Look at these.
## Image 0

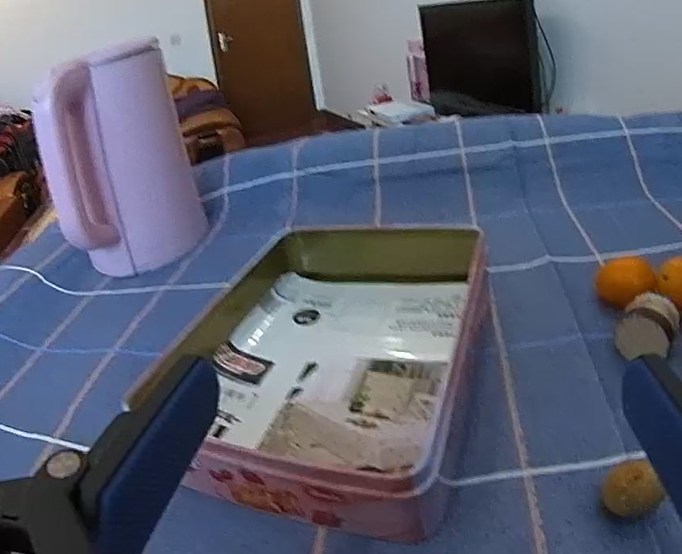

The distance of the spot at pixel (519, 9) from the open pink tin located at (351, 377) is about 1.617 meters.
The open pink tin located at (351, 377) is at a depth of 0.280 meters.
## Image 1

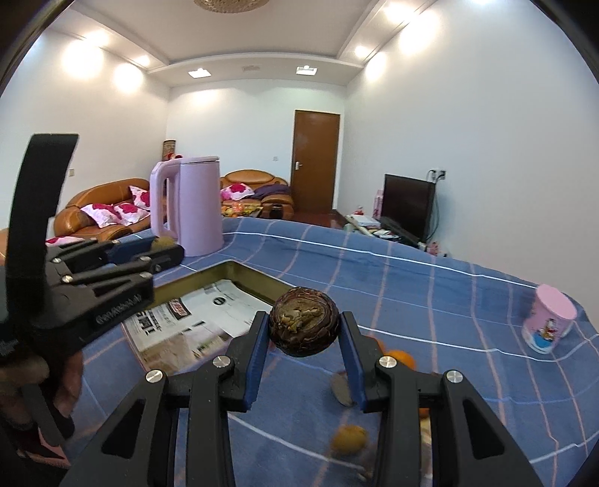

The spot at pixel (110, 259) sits 0.139 meters from the camera.
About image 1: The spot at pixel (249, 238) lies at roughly 0.527 meters from the camera.
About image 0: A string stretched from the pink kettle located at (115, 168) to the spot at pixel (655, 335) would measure 0.442 meters.
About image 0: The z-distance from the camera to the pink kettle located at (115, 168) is 0.414 meters.
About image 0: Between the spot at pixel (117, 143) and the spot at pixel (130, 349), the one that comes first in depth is the spot at pixel (130, 349).
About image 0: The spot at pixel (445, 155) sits 0.476 meters from the camera.
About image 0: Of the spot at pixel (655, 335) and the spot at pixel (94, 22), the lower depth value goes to the spot at pixel (655, 335).
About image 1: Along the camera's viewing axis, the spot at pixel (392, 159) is 2.177 meters out.
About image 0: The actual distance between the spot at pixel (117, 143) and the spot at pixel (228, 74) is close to 4.096 meters.
